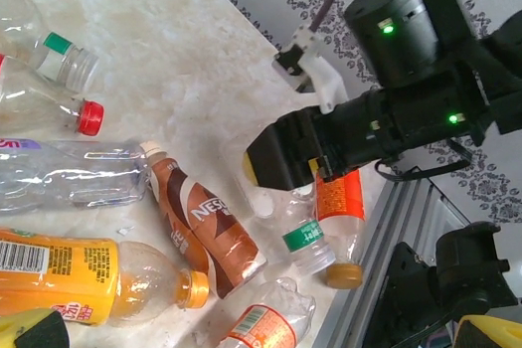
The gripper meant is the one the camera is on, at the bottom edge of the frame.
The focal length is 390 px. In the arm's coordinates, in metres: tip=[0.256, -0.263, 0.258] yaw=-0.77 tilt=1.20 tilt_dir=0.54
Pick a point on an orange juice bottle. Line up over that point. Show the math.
Orange juice bottle: at (55, 270)
Where the gripper would land: below the image
Gap right in the image ~ -0.037 m
Gap up in the image ~ 0.080 m
Image right, in the arm's axes = (cos(yaw), sin(yaw)) = (cos(-0.77), sin(-0.77)) = (0.718, -0.696)
Image up, in the arm's axes = (-sin(yaw), cos(yaw)) = (0.696, 0.718)
Move = gap right * image right + gap up * image up = -0.037 * (0.718, -0.696) + 0.080 * (0.696, 0.718) = (0.029, 0.083) m
Goal = tip + move = (0.256, -0.263) + (0.029, 0.083) = (0.285, -0.180) m
Distance to move = sqrt(0.029**2 + 0.083**2) = 0.088 m
Lined up before the move (within 0.02 m)? 0.088 >= 0.02, so no
